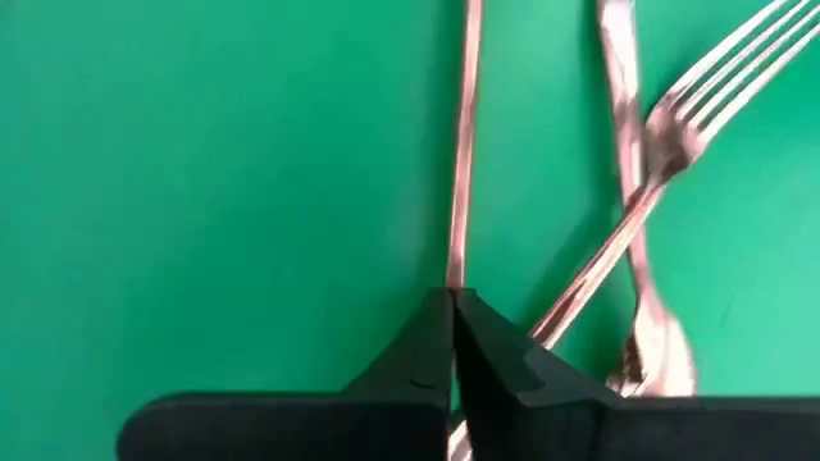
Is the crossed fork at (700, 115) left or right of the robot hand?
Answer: right
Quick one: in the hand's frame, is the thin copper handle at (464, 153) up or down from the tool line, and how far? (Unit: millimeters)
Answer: 36 millimeters up
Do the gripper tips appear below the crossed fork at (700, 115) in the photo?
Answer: yes
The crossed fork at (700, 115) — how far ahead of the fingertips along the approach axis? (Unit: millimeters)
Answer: 36 millimeters
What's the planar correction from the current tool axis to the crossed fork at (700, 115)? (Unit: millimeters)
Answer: 78 millimeters right, then 45 millimeters up
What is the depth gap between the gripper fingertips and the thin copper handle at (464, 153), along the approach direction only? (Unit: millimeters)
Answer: 18 millimeters
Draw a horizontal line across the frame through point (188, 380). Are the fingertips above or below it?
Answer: above
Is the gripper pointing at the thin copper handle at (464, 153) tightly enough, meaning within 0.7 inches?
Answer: no
